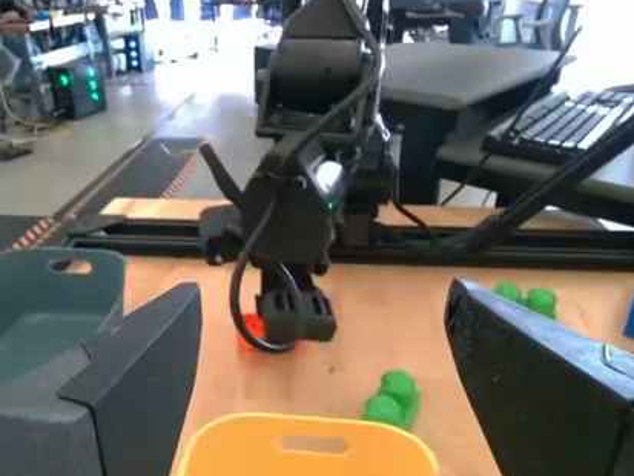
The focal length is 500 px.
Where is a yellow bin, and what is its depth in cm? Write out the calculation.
Location: (258, 456)
Opposite edges: (184, 456), (432, 456)
Apparent size = 432 - 184 = 248 px
True size ≈ 14.4 cm
Depth = focal length · true size / apparent size = 500 · 14.4 / 248 = 29.0 cm
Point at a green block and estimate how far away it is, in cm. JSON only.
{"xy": [395, 403], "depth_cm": 38.2}
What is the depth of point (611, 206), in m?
0.664
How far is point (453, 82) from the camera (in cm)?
90.2
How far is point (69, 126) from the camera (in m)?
4.170
